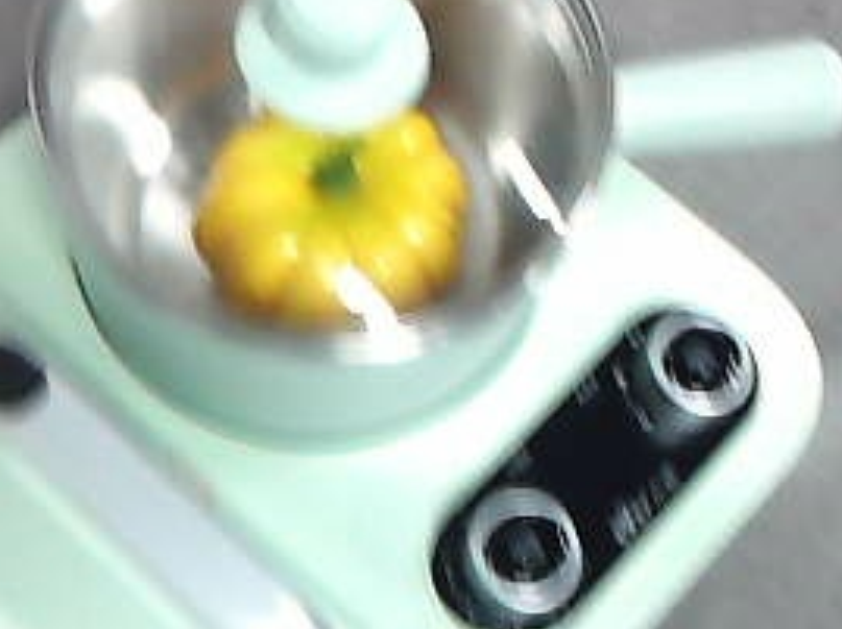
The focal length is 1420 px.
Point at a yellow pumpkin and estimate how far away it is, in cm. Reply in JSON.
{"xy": [311, 220], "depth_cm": 40.0}
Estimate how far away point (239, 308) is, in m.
0.40
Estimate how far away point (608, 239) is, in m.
0.47
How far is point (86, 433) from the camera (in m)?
0.36
